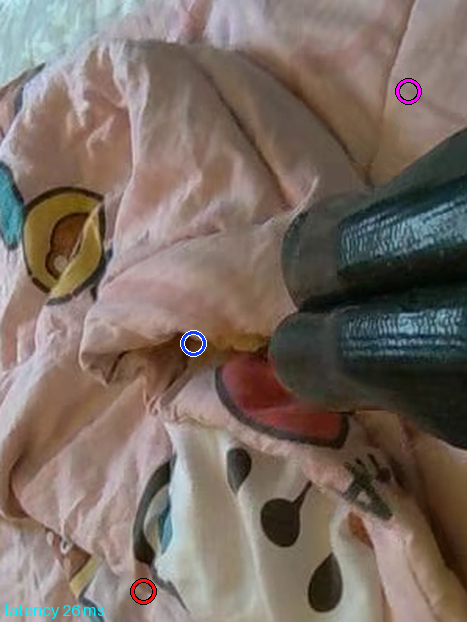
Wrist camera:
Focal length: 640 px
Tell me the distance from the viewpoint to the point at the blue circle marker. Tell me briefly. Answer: Maybe 11.1 inches.
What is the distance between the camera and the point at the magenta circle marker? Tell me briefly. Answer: Depth: 10.1 inches.
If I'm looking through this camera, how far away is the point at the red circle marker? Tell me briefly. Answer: Somewhere near 12.5 inches.
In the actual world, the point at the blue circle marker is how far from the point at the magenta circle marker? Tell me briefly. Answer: 5.4 inches
